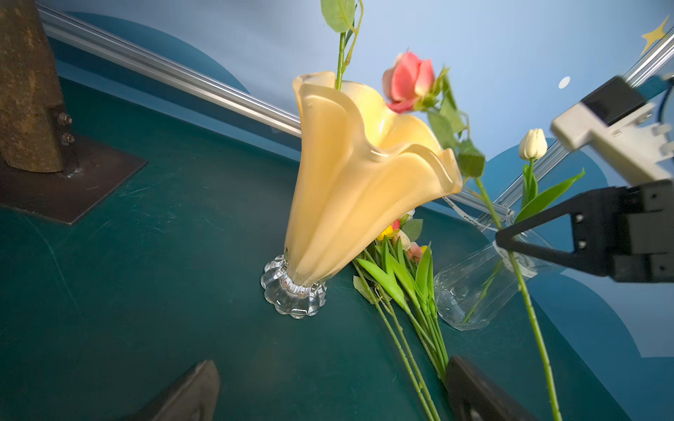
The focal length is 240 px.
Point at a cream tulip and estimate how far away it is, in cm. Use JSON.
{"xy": [532, 145], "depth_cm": 35.2}
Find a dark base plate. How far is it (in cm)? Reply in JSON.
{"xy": [59, 198], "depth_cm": 24.7}
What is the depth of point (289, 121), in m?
0.478
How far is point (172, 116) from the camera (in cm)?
43.7
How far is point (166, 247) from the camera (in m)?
0.265
